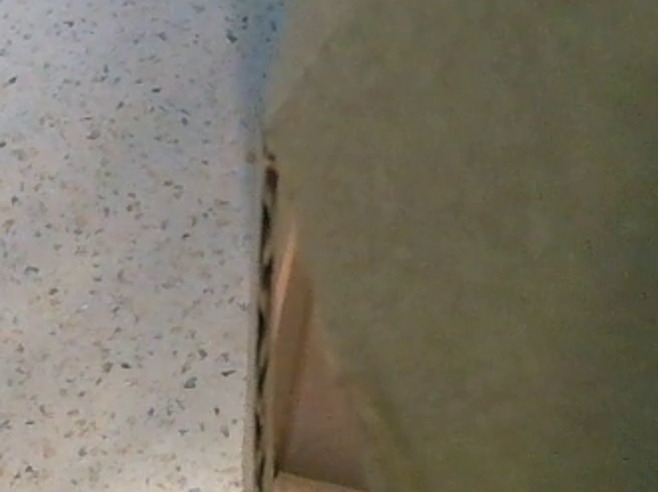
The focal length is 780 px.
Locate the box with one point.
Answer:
(264,381)

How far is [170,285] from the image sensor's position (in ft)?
0.817

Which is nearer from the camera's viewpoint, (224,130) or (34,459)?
(34,459)

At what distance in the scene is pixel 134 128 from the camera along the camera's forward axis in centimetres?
26.9

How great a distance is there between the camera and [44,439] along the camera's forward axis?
0.748 ft

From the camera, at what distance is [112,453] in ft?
0.749

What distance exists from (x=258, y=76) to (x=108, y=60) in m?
0.055

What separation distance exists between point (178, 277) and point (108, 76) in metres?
0.082

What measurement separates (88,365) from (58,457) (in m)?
0.029

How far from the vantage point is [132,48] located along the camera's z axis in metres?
0.281

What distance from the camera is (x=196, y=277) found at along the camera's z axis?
25.1 centimetres

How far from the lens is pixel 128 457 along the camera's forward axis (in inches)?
8.99

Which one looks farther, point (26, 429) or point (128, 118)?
point (128, 118)

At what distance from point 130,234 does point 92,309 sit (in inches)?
1.12

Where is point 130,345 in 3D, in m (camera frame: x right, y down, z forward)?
(-0.063, 0.032, 0.241)

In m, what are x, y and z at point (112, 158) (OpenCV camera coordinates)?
(-0.075, -0.030, 0.264)

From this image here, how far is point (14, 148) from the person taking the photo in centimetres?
26.3
